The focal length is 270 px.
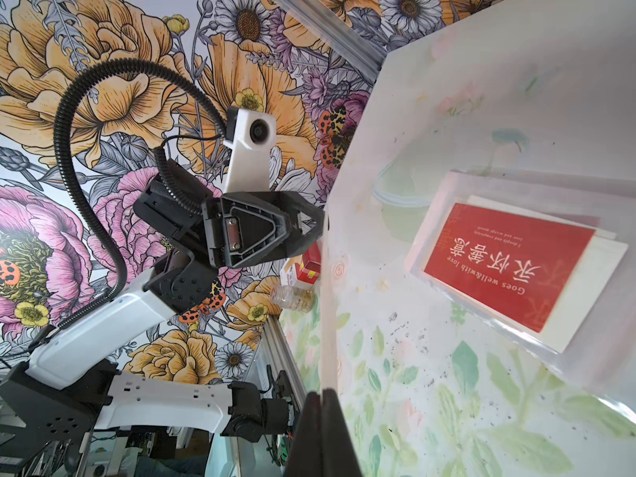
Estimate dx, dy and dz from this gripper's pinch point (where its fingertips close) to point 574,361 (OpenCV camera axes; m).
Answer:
(0.209, 0.039, 0.120)

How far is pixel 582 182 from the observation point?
0.847 feet

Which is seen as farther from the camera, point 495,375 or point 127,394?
point 127,394

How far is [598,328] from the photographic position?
8.21 inches

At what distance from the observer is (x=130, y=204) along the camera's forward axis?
0.605m

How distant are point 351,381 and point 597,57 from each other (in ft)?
1.593

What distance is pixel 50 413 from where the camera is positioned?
12.70 inches

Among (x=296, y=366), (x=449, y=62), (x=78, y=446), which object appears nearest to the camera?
(x=78, y=446)

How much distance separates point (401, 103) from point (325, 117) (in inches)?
9.11

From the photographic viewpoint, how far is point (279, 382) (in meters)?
0.630

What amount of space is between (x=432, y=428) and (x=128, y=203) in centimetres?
69.2

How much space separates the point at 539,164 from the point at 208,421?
0.580m

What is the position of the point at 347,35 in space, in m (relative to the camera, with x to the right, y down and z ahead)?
(0.069, -0.443, 0.644)

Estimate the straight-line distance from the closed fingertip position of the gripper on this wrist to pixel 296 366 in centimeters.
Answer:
55.7

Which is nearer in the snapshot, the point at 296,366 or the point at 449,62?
the point at 449,62

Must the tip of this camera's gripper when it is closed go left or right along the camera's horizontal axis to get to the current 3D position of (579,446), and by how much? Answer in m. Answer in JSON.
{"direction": "right", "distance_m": 0.209}

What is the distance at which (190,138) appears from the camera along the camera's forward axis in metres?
0.612

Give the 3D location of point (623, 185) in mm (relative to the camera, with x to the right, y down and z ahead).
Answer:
(267, -43, 234)

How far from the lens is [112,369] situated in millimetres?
405

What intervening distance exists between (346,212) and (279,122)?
10.87 inches

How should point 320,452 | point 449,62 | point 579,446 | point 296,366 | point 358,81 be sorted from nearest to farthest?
1. point 320,452
2. point 579,446
3. point 449,62
4. point 296,366
5. point 358,81

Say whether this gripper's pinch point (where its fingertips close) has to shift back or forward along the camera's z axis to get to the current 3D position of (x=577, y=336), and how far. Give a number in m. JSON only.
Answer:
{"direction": "forward", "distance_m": 0.123}

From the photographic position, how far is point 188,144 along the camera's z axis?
0.613 meters

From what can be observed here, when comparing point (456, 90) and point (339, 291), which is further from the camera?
point (339, 291)

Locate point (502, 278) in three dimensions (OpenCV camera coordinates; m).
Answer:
(0.191, 0.039, 0.273)

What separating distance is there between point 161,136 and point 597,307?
72.6 centimetres

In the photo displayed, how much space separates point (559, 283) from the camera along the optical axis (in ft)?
0.768
